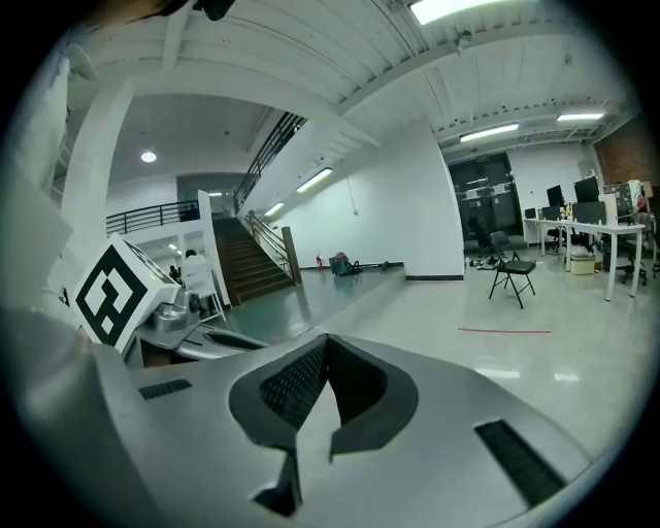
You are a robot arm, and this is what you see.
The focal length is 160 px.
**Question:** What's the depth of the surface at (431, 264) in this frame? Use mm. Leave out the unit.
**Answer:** 2475

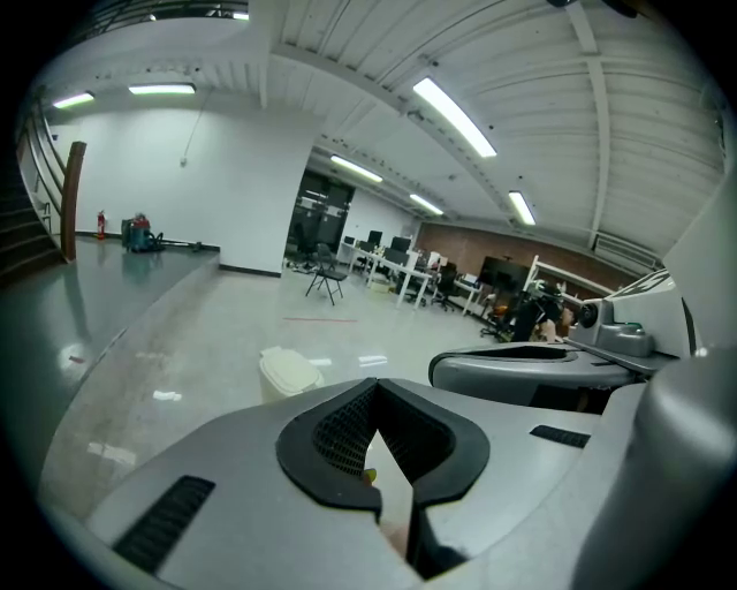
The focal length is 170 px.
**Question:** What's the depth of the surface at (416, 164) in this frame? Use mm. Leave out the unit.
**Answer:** 3004

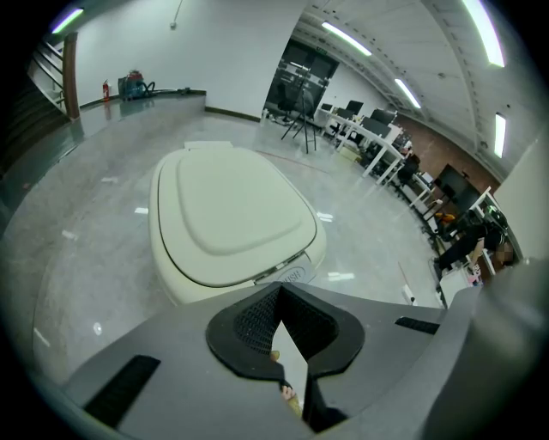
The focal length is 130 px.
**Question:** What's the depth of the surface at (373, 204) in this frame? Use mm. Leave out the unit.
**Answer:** 1409

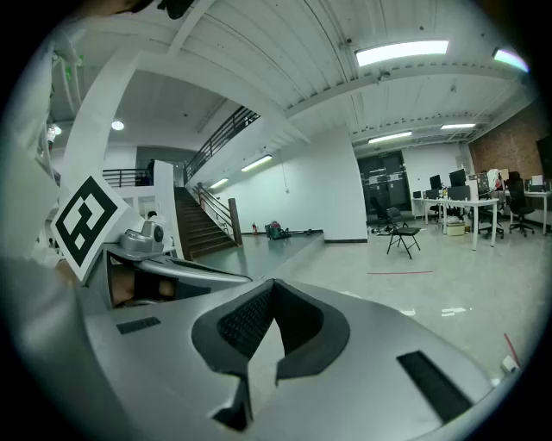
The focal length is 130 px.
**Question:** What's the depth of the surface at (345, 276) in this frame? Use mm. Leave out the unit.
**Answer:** 1567

